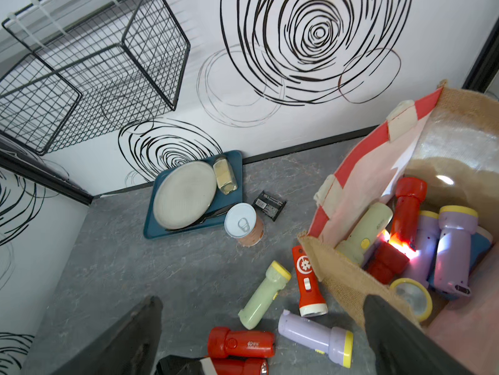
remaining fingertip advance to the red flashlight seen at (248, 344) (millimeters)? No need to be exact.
148 millimetres forward.
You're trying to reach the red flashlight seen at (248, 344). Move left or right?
Pretty sure it's left.
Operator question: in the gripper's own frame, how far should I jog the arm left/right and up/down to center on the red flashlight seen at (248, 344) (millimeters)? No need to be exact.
Shift 29 millimetres left and 302 millimetres down.
